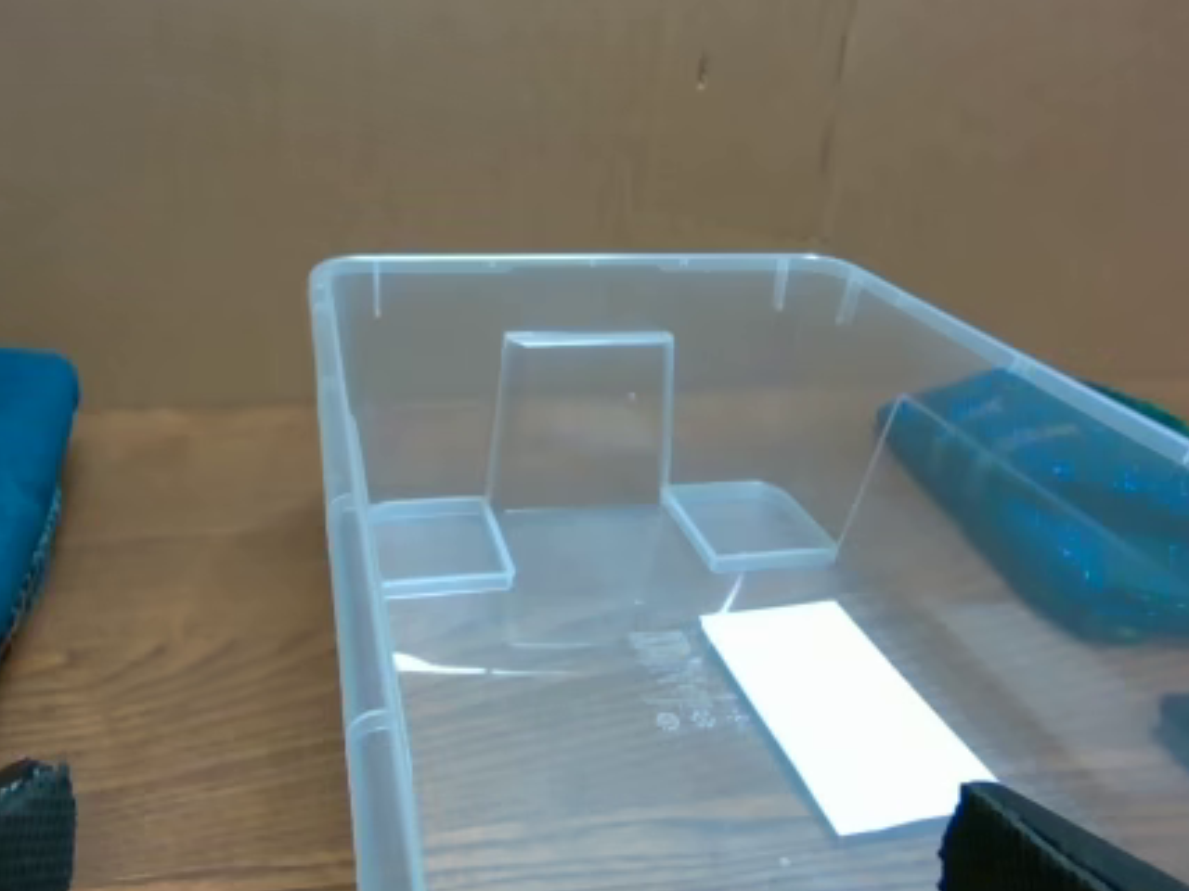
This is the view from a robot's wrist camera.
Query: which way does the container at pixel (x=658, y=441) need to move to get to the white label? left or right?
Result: right
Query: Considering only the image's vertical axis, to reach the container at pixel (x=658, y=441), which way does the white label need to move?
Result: up
